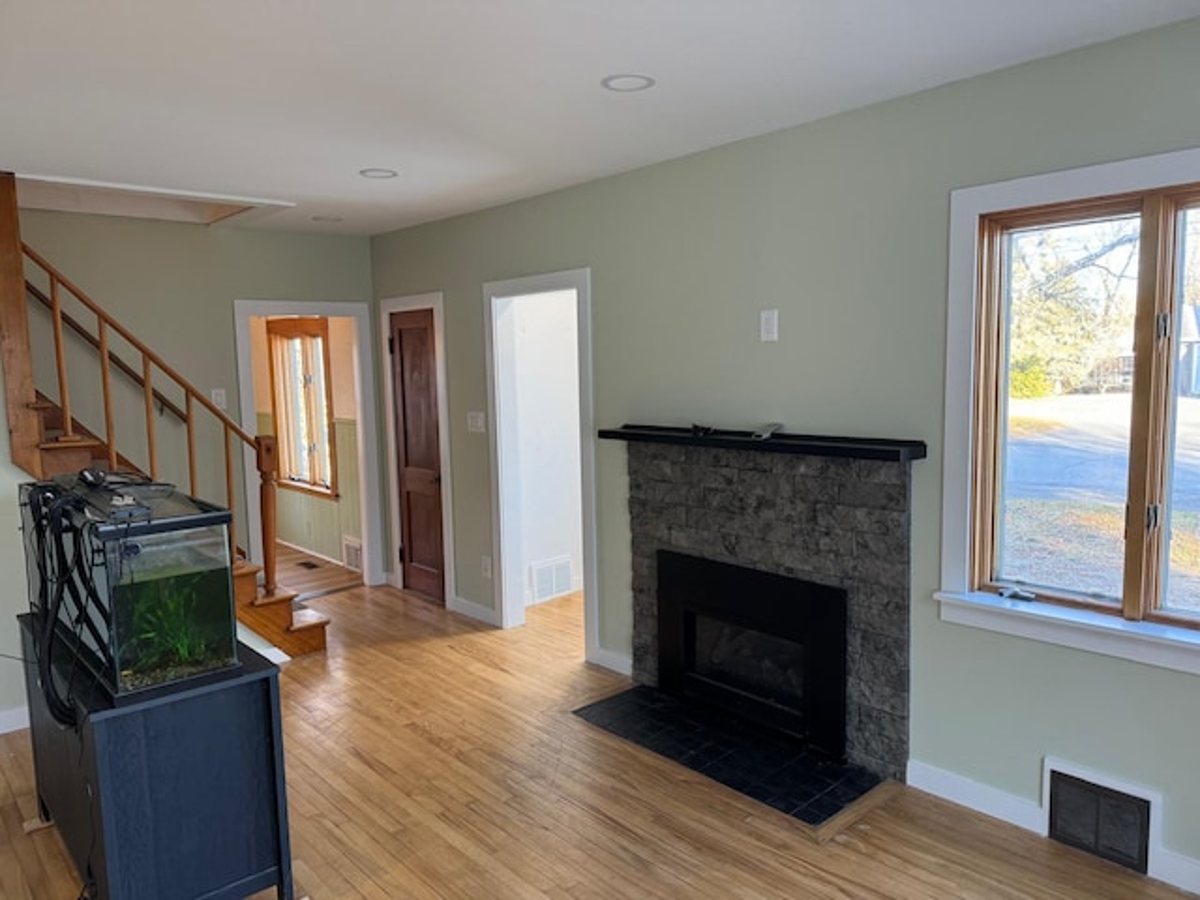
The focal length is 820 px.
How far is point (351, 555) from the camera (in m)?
6.443
